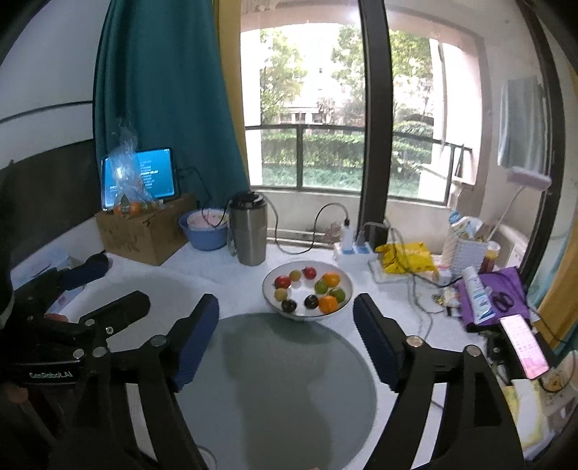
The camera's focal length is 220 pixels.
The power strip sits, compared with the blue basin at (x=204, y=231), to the right in the photo.
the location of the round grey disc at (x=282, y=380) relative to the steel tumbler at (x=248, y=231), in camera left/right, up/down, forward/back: 0.078 m right, 0.212 m down and 0.233 m back
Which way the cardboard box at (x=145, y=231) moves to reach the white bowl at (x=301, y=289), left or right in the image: right.
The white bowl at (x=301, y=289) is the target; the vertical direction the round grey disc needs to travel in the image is up.
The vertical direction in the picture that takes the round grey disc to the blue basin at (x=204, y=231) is up.
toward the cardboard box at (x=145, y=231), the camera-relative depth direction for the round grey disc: farther
